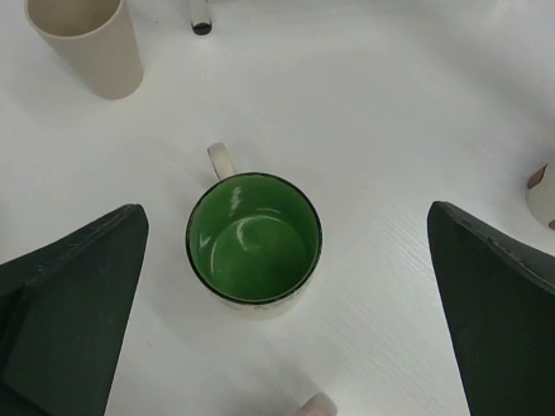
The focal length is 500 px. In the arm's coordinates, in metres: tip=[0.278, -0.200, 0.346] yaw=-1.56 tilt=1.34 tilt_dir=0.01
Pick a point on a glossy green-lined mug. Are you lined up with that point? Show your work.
Glossy green-lined mug: pixel (254, 226)
Where the gripper would land if it went straight down: (289, 338)
Offset right in the image ≈ -0.032 m
Offset up in the image ≈ 0.098 m
Image right, in the arm's axes = (cos(yaw), sin(yaw)) = (cos(-1.56), sin(-1.56)) = (0.011, -1.000)
Image up, in the arm's axes = (-sin(yaw), cos(yaw)) = (1.000, 0.011)
Move = offset right × image right + offset up × image up = -0.032 × (0.011, -1.000) + 0.098 × (1.000, 0.011) = (0.098, 0.033) m
New position = tip + move = (0.278, -0.200) + (0.098, 0.033) = (0.376, -0.167) m
Length of the move = √(0.098² + 0.033²) = 0.103 m
Lined up (within 0.02 m)? 0.103 ≥ 0.02, so no
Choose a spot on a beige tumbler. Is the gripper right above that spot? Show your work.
Beige tumbler: pixel (77, 9)
Where the gripper would land if it went straight down: (289, 338)
Offset right in the image ≈ -0.208 m
Offset up in the image ≈ 0.295 m
Image right, in the arm's axes = (cos(yaw), sin(yaw)) = (cos(-1.56), sin(-1.56)) = (0.011, -1.000)
Image up, in the arm's axes = (-sin(yaw), cos(yaw)) = (1.000, 0.011)
Move = offset right × image right + offset up × image up = -0.208 × (0.011, -1.000) + 0.295 × (1.000, 0.011) = (0.293, 0.211) m
New position = tip + move = (0.278, -0.200) + (0.293, 0.211) = (0.571, 0.011) m
Length of the move = √(0.293² + 0.211²) = 0.361 m
Lined up (within 0.02 m)? 0.361 ≥ 0.02, so no
